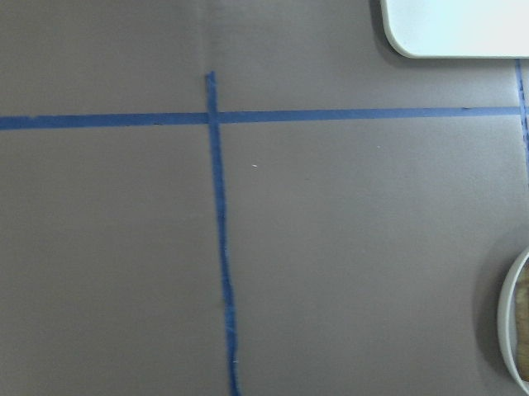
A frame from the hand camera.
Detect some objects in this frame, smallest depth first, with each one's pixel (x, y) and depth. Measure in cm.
white plastic tray: [414, 28]; 41.8 cm
white plastic tray: [506, 310]; 42.7 cm

